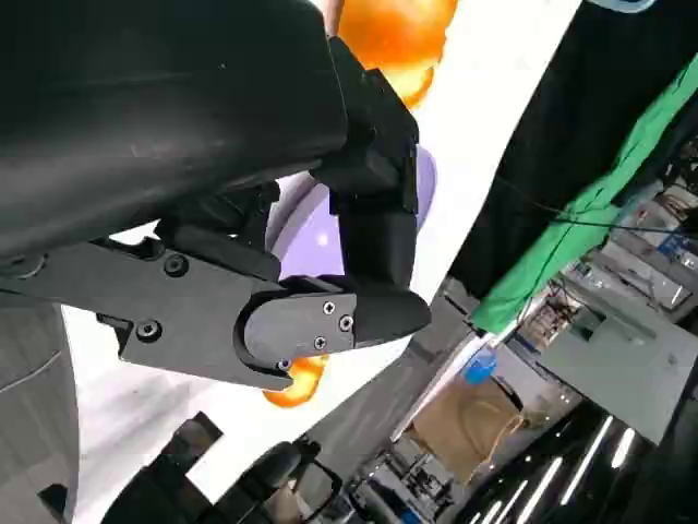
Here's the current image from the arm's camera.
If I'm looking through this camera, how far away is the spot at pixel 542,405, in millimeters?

5428 millimeters.

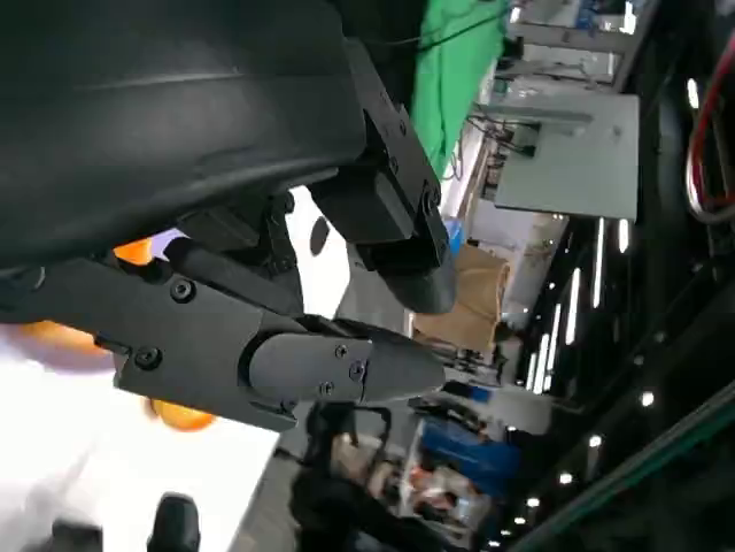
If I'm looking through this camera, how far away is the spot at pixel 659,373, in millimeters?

3582 millimeters.

